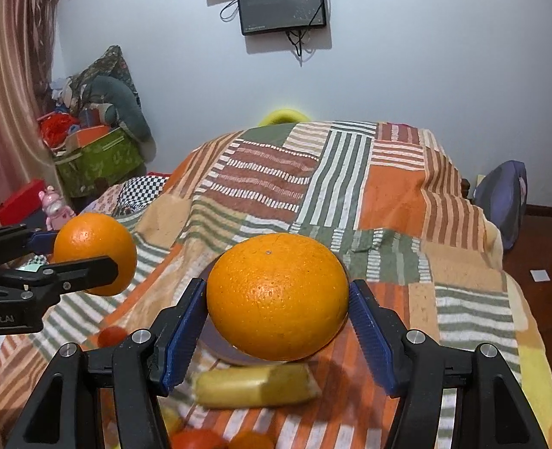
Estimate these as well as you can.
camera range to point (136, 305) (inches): 12.0
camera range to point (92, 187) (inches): 49.5
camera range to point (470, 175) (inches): 46.7
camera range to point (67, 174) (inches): 48.9
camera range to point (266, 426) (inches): 7.1
